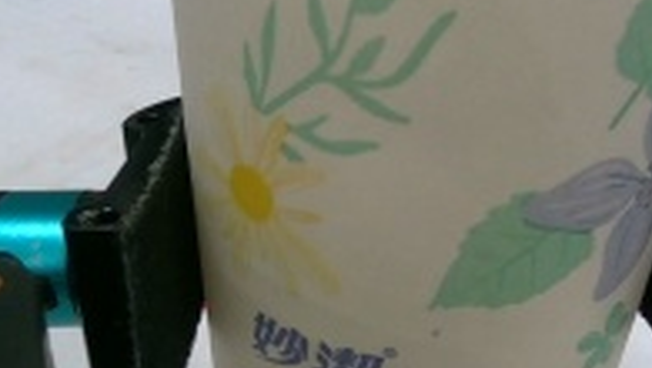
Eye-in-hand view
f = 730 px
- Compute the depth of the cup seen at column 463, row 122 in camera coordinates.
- 2.5 in
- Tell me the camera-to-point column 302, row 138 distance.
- 2.7 in
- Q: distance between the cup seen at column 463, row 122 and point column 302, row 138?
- 0.6 in
